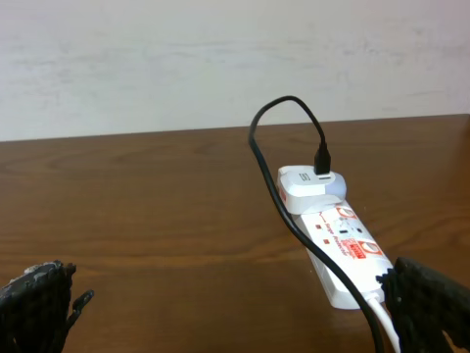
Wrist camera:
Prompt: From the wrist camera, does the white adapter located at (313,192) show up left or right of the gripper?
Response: right

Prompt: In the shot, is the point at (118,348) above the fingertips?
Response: no

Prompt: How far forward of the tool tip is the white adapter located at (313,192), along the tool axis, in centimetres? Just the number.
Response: 22.8

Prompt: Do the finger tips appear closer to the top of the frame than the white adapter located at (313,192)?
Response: no

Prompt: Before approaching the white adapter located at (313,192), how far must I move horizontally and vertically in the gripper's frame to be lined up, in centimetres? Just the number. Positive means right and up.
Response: [9.5, -8.6]

